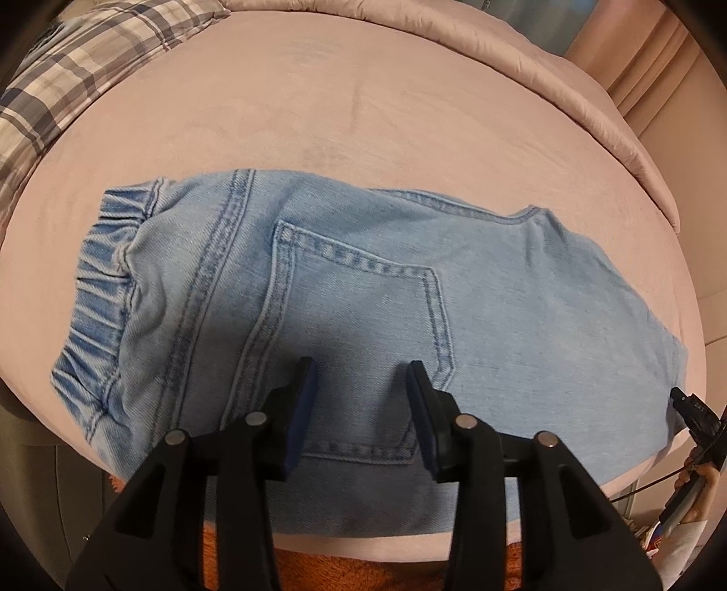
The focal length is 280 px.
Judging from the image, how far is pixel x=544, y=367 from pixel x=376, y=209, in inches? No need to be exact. Approx. 6in.
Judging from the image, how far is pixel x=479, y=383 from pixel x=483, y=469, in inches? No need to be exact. Approx. 3in.
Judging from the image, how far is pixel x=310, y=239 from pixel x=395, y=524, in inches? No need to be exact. Approx. 6in.
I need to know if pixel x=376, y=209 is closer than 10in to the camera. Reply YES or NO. YES.
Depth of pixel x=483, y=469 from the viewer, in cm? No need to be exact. Approx. 5cm.
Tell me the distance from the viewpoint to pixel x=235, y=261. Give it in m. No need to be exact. Approx. 0.10m.
